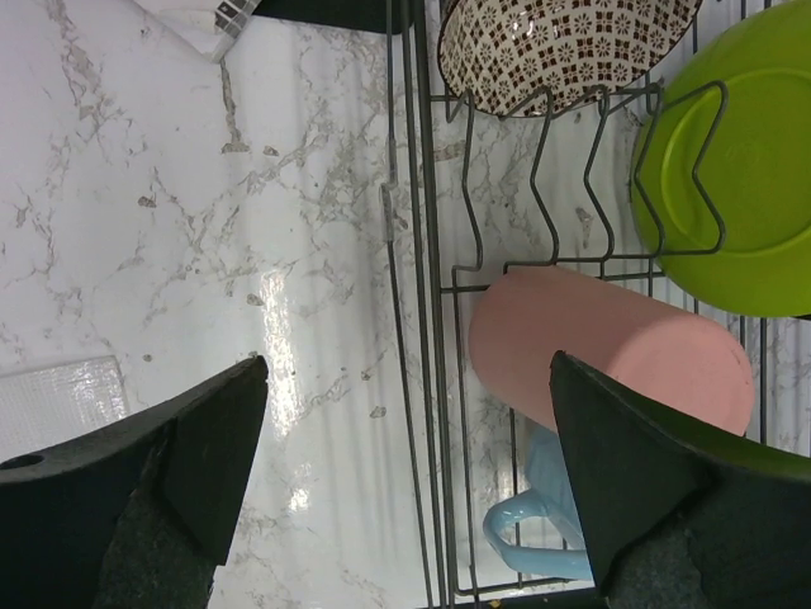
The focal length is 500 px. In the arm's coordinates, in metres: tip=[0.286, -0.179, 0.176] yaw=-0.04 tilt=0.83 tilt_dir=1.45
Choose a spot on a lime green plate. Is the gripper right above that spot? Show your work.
Lime green plate: pixel (755, 165)
Where the gripper would land: (387, 323)
Offset right in the picture: about 0.174 m
Offset up in the picture: about 0.081 m
Picture right, in the arm's axes = (cos(yaw), sin(yaw)) = (cos(-0.04), sin(-0.04)) = (0.999, -0.040)
Picture up, in the arm's axes = (-sin(yaw), cos(yaw)) = (0.040, 0.999)
Move = offset right * picture right + offset up * picture up = 0.174 * (0.999, -0.040) + 0.081 * (0.040, 0.999) = (0.177, 0.074) m
Goal = tip + move = (0.286, -0.179) + (0.177, 0.074) = (0.463, -0.105) m
Length of the move = sqrt(0.177^2 + 0.074^2) = 0.192 m
Lined up (within 0.02 m)? 0.192 >= 0.02, so no
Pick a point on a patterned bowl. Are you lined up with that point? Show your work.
Patterned bowl: pixel (502, 47)
Where the gripper would land: (387, 323)
Offset right in the picture: about 0.063 m
Offset up in the picture: about 0.155 m
Picture right, in the arm's axes = (cos(yaw), sin(yaw)) = (cos(-0.04), sin(-0.04)) = (0.999, -0.040)
Picture up, in the arm's axes = (-sin(yaw), cos(yaw)) = (0.040, 0.999)
Move = offset right * picture right + offset up * picture up = 0.063 * (0.999, -0.040) + 0.155 * (0.040, 0.999) = (0.069, 0.152) m
Goal = tip + move = (0.286, -0.179) + (0.069, 0.152) = (0.355, -0.027) m
Length of the move = sqrt(0.069^2 + 0.152^2) = 0.167 m
Lined up (within 0.02 m)? 0.167 >= 0.02, so no
